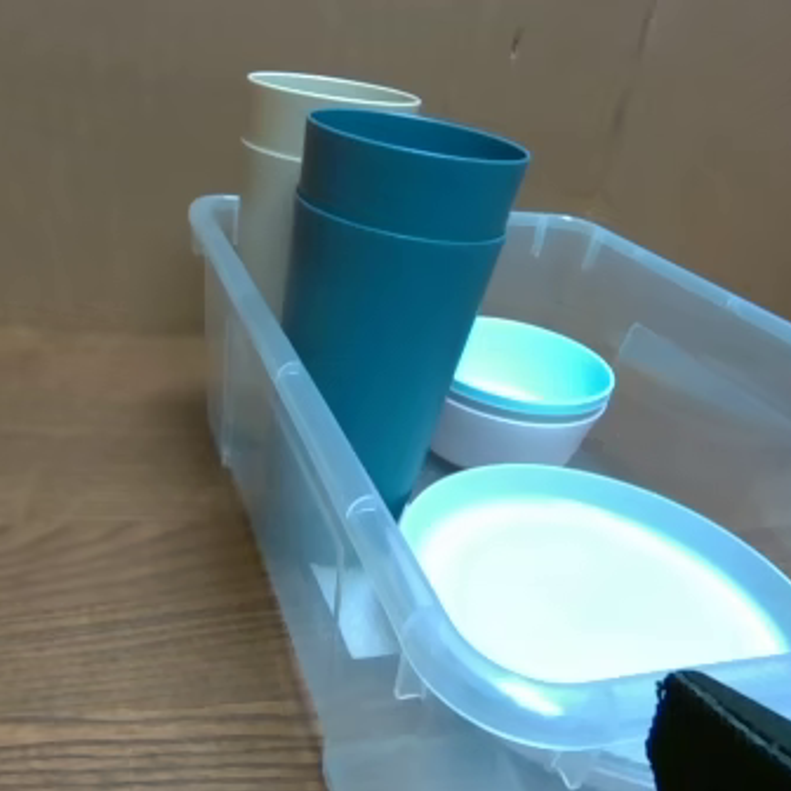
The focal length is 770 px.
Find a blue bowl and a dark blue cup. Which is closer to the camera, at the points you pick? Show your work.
Blue bowl: at (528, 375), depth ≈ 47.6 cm
Dark blue cup: at (413, 175), depth ≈ 27.1 cm
Compare the depths: 27.1 < 47.6
Closer: dark blue cup
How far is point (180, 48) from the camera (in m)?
0.510
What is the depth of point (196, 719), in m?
0.292
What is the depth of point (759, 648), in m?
0.335
